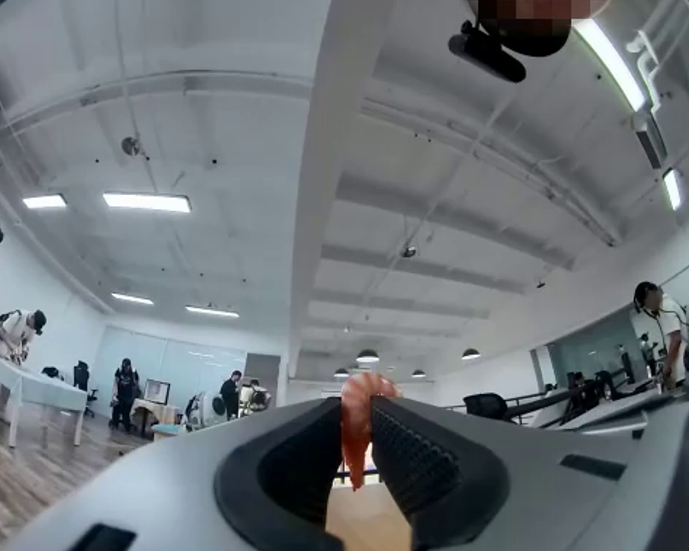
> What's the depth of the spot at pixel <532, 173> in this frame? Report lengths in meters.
It's 2.034 meters away.
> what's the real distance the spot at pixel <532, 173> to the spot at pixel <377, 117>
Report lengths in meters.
Estimated: 1.977 meters.
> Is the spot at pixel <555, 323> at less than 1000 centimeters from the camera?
Yes.
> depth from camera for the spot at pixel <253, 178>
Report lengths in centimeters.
I'd say 275.2 centimeters.
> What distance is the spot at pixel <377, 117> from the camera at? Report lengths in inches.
I'd say 71.6 inches.
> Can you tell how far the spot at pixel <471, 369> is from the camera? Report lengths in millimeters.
I'd say 5980 millimeters.
